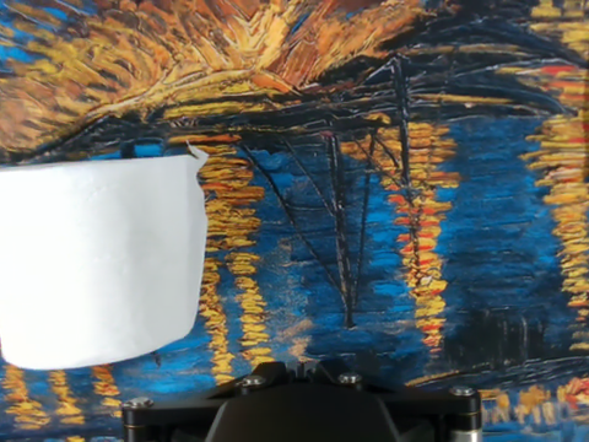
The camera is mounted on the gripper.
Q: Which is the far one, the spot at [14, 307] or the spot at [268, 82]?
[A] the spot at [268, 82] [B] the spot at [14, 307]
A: [A]
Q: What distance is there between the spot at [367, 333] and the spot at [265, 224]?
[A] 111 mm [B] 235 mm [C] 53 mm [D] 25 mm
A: [A]
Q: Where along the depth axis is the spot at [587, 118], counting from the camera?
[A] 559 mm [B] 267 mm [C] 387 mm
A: [C]
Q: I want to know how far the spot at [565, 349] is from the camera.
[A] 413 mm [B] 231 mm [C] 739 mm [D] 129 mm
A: [A]
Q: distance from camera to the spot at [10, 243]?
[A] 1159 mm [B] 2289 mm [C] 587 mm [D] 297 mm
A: [D]
